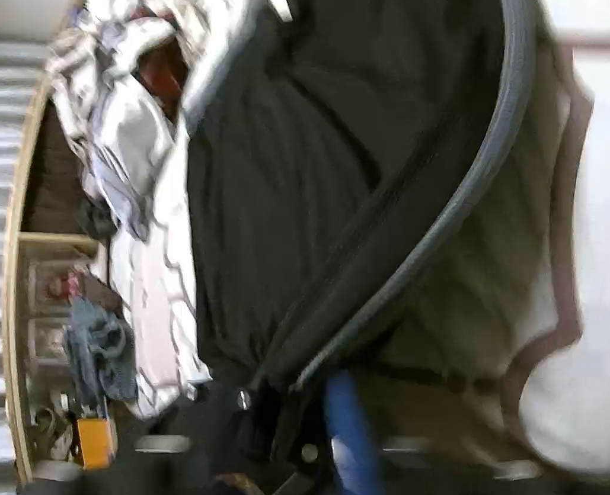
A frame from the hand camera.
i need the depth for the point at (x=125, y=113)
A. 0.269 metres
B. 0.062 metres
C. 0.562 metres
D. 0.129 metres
C. 0.562 metres
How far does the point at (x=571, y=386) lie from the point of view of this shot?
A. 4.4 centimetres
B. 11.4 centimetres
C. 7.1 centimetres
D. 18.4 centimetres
B. 11.4 centimetres
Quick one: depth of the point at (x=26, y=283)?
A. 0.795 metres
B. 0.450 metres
A. 0.795 metres
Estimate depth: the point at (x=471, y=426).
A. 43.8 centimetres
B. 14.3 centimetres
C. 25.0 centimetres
B. 14.3 centimetres
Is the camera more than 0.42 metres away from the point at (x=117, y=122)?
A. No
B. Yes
B. Yes
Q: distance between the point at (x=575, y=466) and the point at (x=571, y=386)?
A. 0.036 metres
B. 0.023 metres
A. 0.036 metres
